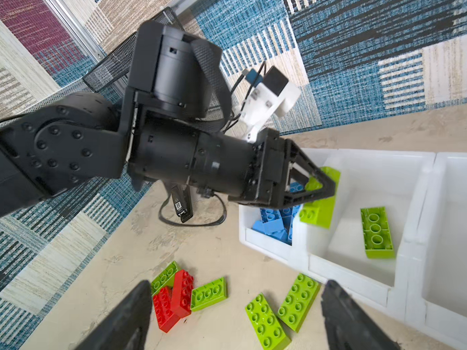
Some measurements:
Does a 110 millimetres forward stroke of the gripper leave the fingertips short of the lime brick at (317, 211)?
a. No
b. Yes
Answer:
b
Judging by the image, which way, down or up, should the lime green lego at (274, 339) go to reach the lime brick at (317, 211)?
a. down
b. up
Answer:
b
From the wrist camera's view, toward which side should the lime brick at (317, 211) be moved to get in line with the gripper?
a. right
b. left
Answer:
b
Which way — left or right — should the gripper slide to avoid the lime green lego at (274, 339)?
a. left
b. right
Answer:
a
